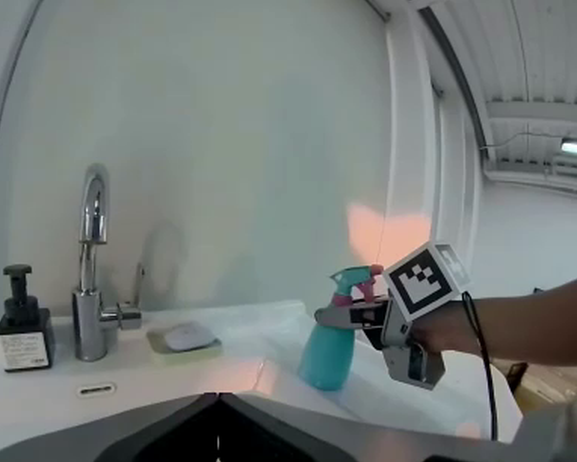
- less depth (point (313,107) vs point (327,360)): point (327,360)
- point (127,372) to point (384,237) dist: 52.9 in
- camera depth of point (91,189): 5.8 in
- viewer distance to point (127,372): 8.4 in
- viewer distance to point (114,385): 7.6 in
- point (299,343) camera range: 18.4 in
